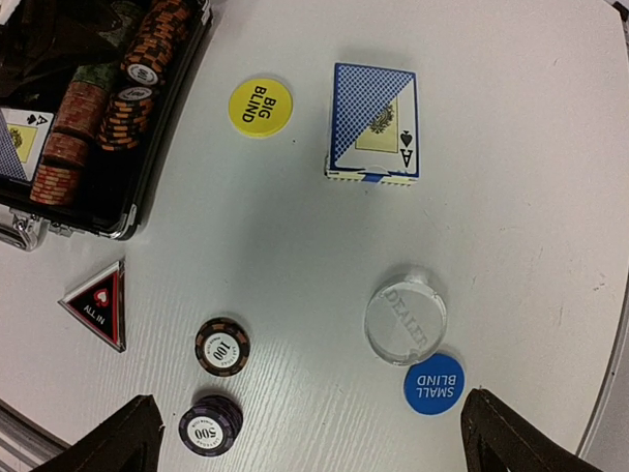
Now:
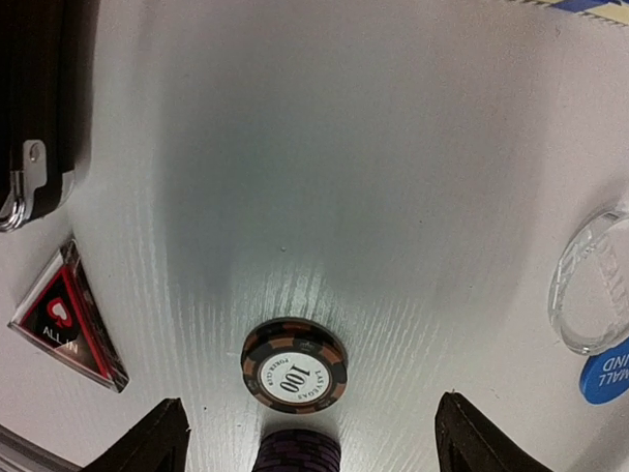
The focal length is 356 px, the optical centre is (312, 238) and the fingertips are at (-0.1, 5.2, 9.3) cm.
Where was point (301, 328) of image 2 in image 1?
[229, 322]
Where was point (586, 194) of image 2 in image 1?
[382, 269]
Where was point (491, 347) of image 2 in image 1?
[332, 351]
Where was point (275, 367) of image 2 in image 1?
[212, 342]
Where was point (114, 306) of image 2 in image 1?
[134, 302]
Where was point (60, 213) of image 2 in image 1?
[120, 247]
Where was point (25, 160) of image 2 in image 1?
[130, 211]
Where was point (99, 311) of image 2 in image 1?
[124, 304]
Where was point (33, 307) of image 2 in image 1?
[83, 293]
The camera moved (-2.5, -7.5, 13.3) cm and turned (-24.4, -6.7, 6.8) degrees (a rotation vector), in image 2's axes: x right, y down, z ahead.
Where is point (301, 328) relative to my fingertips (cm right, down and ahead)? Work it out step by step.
Match in image 1: (229, 322)
Lens distortion: small
Corrected for the turn = (229, 322) rotated by (24.4, 6.7, -6.8) degrees = (274, 175)
Shift in y = 175 − 328 = -153 px
Pixels from centre = 175 − 238 = -63 px
Depth = (focal length × move down − pixels from centre × move ahead) ÷ shift = (356 × (-7.5) − (-63) × 13.3) ÷ (-153) = (-2670 − (-837.9)) ÷ (-153) = -1832.1 ÷ (-153) = 12.0 cm
Right of the camera = (x − centre x) × depth ÷ focal length = (301 − 312) × 12.0 ÷ 356 = -0.4 cm
Down from the camera = (y − centre y) × depth ÷ focal length = (328 − 238) × 12.0 ÷ 356 = 3.0 cm
From the fingertips = (right, down, depth) − fingertips = (-0.4, 3.0, 12.0) − (-0.1, 5.2, 9.3) = (-0.3, -2.2, 2.7) cm
Would closing now pinch that exact spot? no
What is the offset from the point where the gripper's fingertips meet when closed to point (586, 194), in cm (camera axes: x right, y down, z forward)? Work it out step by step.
Match in image 1: (382, 269)
Lens distortion: too large to triangulate
Estimated depth ≈ 10.4 cm
Right of the camera ≈ 10.1 cm
Down from the camera ≈ -1.7 cm
From the fingertips = (right, down, depth) − fingertips = (10.1, -1.7, 10.4) − (-0.1, 5.2, 9.3) = (10.2, -6.9, 1.1) cm
Would closing now pinch that exact spot? no
